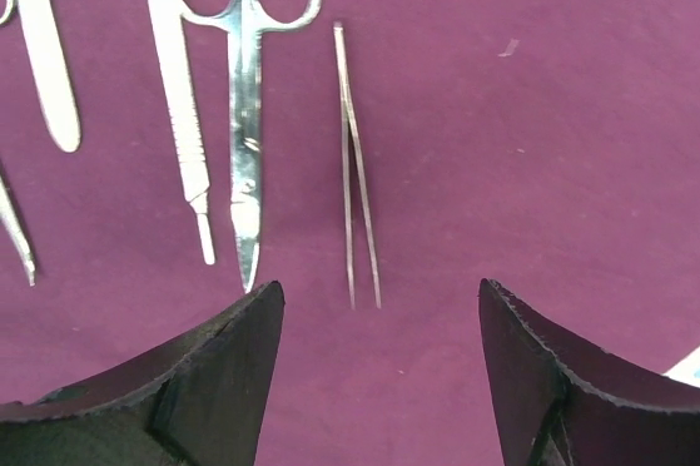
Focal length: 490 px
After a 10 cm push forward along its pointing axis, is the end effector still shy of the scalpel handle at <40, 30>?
Nope
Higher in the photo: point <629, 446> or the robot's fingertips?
The robot's fingertips
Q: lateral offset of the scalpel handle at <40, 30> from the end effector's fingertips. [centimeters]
12 cm to the left
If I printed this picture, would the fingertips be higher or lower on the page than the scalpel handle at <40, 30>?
Lower
